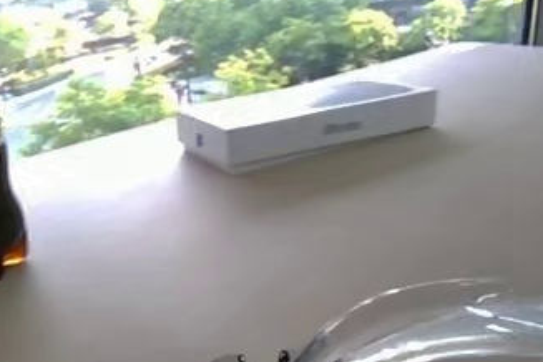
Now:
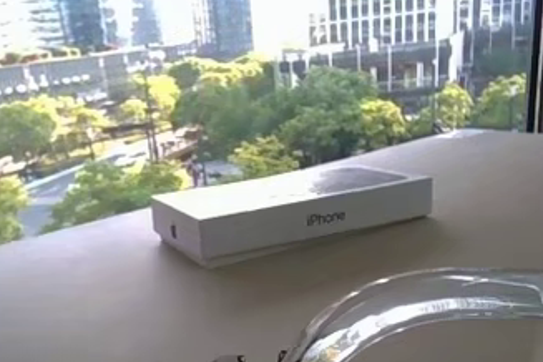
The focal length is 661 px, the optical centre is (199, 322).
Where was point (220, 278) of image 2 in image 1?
[246, 182]
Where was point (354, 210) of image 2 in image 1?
[367, 119]
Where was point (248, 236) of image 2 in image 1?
[269, 144]
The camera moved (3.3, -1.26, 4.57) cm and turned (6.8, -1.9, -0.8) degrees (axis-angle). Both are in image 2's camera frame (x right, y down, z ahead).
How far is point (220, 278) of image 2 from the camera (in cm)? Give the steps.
Match in image 1: (246, 182)
Lens distortion: small
Corrected for the turn = (246, 182) rotated by (-6.8, 1.9, 0.8) degrees = (268, 263)
Disparity in x = 268 - 220 = 48 px
Pixels from centre = 268 - 199 = 69 px
Depth = (focal length * move right - pixels from centre * move ahead) / disparity = (661 * 3.3 - 69 * 4.57) / 48 = (2181.3 - 315.33) / 48 = 1865.97 / 48 = 38.9 cm
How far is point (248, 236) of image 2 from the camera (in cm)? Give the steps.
Match in image 1: (269, 144)
Lens distortion: small
Corrected for the turn = (269, 144) rotated by (-6.8, 1.9, 0.8) degrees = (291, 226)
Disparity in x = 291 - 248 = 43 px
Pixels from centre = 291 - 199 = 92 px
Depth = (focal length * move right - pixels from centre * move ahead) / disparity = (661 * 3.3 - 92 * 4.57) / 43 = (2181.3 - 420.44) / 43 = 1760.86 / 43 = 41.0 cm
